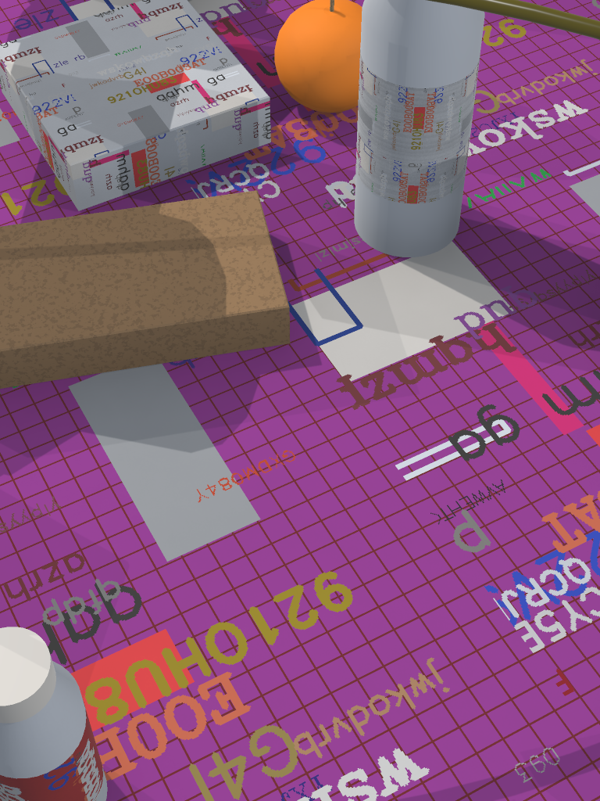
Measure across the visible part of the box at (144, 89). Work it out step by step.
Actual span ≈ 13.3 cm
Edges: (27, 132), (235, 57)
Apparent span = √((235 − 27)² + (132 − 57)²) = 221 px
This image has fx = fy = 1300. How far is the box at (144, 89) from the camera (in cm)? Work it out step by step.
Distance from the camera = focal length × actual span / apparent span = 1300 × 13.3 / 221 = 78.2 cm
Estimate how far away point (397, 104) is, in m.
0.65
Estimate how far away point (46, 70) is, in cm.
77.6
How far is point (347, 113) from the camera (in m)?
0.81
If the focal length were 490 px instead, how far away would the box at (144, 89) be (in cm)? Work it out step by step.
Distance from the camera = focal length × actual span / apparent span = 490 × 13.3 / 221 = 29.5 cm
